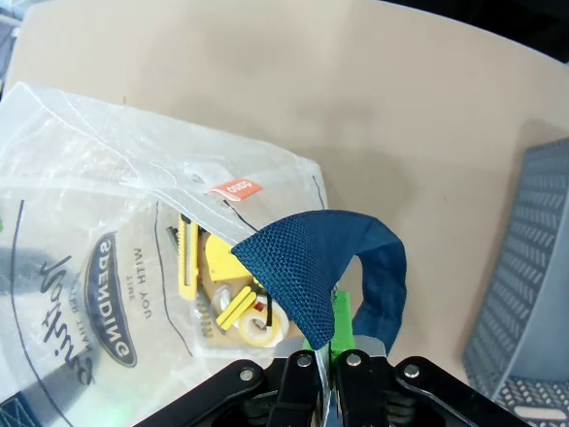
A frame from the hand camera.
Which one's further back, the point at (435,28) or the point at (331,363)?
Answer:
the point at (435,28)
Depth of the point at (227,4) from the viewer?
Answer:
about 16.6 inches
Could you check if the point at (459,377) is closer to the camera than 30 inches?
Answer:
yes
